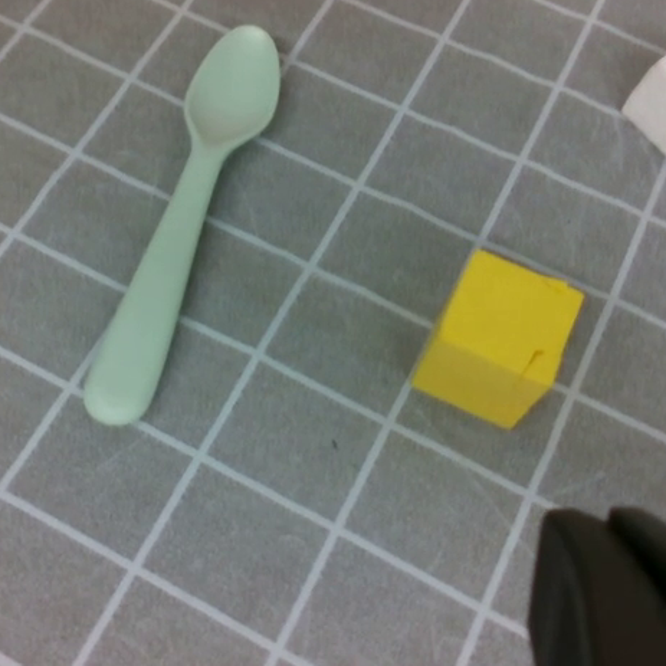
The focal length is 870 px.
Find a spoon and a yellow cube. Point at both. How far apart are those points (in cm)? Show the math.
Spoon: at (232, 97), depth ≈ 32.6 cm
Yellow cube: at (494, 353), depth ≈ 25.5 cm
Difference in the image plane ≈ 12.3 cm
Depth difference = 32.6 - 25.5 = 7.1 cm
Total distance = sqrt(difference in the image plane^2 + depth difference^2) = sqrt(12.3^2 + 7.1^2) = 14.2 cm
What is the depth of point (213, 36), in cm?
34.4
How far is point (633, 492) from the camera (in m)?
0.278
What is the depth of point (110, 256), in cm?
30.2
